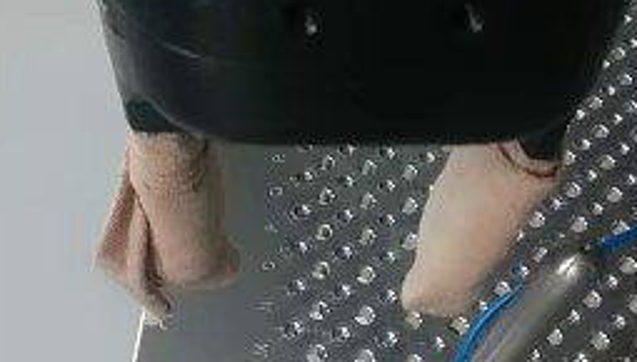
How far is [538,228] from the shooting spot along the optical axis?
362 mm

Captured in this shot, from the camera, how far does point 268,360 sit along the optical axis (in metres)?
0.306

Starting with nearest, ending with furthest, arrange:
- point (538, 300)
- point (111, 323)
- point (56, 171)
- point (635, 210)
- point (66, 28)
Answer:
point (538, 300), point (111, 323), point (56, 171), point (635, 210), point (66, 28)

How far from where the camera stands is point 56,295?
1.032ft

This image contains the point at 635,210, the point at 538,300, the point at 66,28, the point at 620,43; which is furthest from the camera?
the point at 620,43

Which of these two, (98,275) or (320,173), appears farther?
(320,173)

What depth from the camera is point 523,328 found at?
184 mm

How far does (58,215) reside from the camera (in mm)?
338

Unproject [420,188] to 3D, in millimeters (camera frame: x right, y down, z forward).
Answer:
(49, 4, 367)

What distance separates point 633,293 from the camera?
346mm

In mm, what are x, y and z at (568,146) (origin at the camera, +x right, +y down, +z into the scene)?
(127, -18, 395)

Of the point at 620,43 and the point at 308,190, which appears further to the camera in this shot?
the point at 620,43

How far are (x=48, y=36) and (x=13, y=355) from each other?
7.17 inches

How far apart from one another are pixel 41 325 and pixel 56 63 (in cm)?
15.0

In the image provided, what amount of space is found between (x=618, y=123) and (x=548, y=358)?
0.151 metres

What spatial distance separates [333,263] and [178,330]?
0.075 m

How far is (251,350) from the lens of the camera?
0.307 meters

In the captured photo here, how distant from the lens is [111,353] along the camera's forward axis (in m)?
0.303

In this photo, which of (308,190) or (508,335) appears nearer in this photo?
(508,335)

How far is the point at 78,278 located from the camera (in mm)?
321

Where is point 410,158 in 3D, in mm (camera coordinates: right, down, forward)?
(45, -11, 377)

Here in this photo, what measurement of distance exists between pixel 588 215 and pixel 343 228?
0.119 meters

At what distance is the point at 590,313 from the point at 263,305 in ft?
0.472
